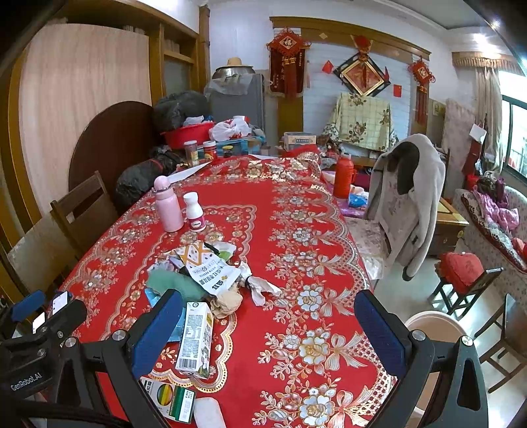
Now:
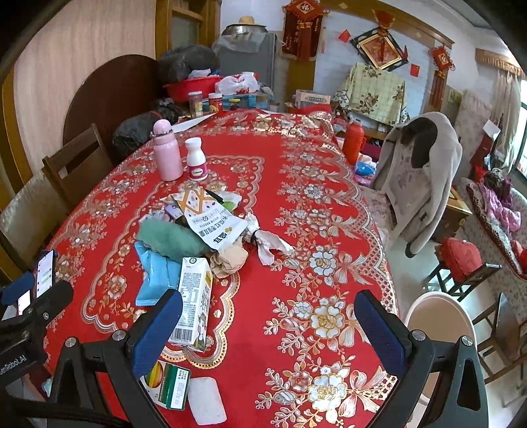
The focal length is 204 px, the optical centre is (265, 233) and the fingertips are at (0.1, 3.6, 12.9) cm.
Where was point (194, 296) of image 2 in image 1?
[198, 333]
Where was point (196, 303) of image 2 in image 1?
[199, 339]
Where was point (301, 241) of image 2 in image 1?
[290, 282]
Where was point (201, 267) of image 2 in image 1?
[203, 310]
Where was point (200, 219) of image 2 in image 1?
[200, 269]
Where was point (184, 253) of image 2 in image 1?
[188, 298]
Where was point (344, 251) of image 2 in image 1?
[329, 287]
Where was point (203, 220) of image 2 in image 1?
[202, 270]
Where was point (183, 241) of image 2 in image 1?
[186, 288]
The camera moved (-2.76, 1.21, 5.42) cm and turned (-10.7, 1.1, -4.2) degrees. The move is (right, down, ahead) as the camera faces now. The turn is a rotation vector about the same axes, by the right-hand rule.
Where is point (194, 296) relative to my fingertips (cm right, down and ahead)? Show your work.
In image 1: (198, 333)
Lens distortion: too large to triangulate
Depth by eye ≈ 22.8 cm
Right of the camera ≈ -8.5 cm
Down from the camera ≈ 7.5 cm
Offset = (right, down, depth) − fingertips = (-8.5, 7.5, 22.8) − (0.1, 3.6, 12.9) = (-8.6, 3.9, 9.9) cm
Is that point where the fingertips would close? no
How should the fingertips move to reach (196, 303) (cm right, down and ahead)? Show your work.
In image 1: (199, 339)
Lens distortion: too large to triangulate
Depth by eye ≈ 22.2 cm
Right of the camera ≈ -8.1 cm
Down from the camera ≈ 8.3 cm
Offset = (right, down, depth) − fingertips = (-8.1, 8.3, 22.2) − (0.1, 3.6, 12.9) = (-8.2, 4.7, 9.3) cm
Is that point where the fingertips would close? no
